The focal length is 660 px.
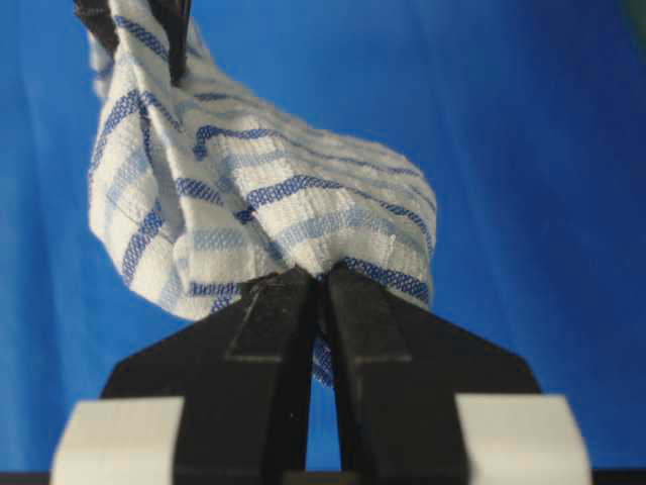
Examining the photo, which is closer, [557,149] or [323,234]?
[323,234]

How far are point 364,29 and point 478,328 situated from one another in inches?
8.89

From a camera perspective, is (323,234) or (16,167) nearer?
(323,234)

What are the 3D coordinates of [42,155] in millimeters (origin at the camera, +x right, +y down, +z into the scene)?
(-183, -64, 435)

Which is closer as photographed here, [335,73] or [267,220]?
[267,220]

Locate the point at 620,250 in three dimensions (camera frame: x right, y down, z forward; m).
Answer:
(0.193, -0.001, 0.420)

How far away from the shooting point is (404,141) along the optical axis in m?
0.443

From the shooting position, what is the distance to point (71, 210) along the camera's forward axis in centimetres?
42.3

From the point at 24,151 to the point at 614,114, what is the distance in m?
0.400

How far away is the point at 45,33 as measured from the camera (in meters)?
0.461

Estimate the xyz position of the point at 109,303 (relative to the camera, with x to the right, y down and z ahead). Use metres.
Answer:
(-0.129, 0.032, 0.404)

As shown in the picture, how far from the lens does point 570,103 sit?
1.487 ft

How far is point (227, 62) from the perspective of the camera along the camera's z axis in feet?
1.509

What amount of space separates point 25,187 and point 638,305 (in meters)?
0.397

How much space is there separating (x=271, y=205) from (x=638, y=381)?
0.320 meters

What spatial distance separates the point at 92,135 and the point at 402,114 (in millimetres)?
210

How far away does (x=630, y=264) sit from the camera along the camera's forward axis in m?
0.417

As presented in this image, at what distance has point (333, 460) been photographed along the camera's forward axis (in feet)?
1.216

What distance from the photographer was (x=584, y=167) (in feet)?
1.440

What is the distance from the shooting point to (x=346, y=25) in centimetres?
46.9

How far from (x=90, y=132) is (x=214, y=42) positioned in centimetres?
10.7
